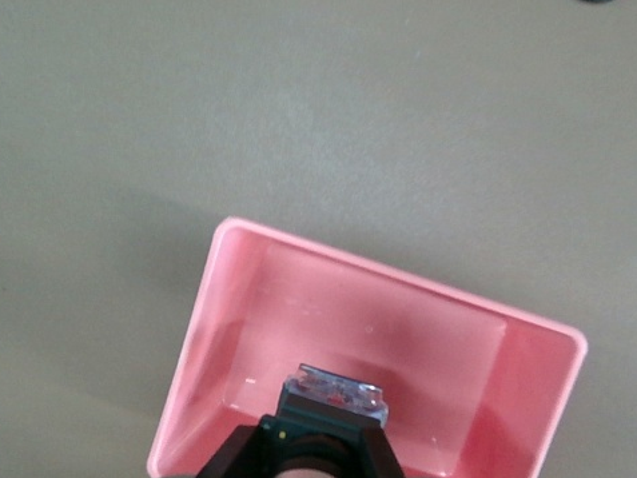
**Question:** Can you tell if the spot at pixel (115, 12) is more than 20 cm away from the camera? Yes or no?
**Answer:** yes

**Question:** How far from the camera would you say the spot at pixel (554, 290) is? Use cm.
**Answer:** Maybe 25.0 cm.

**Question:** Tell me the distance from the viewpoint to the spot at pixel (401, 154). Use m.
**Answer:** Close to 0.255 m.

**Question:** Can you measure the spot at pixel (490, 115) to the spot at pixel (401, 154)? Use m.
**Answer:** Roughly 0.047 m.

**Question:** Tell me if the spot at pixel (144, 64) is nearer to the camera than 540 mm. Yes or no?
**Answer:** yes

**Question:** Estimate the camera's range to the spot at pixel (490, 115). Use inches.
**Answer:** That's 9.9 in.

